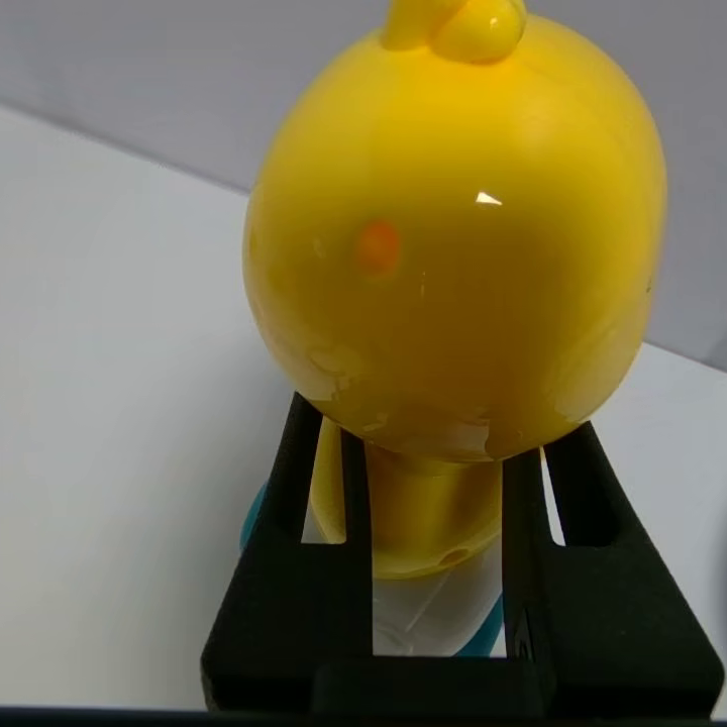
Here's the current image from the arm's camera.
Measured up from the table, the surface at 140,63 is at 6.8 centimeters.
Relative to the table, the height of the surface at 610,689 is 19.6 centimeters.
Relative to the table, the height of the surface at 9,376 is 0.0 centimeters.
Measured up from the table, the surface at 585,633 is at 19.4 centimeters.
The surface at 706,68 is 14.7 centimeters above the table.
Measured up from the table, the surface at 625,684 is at 19.6 centimeters.
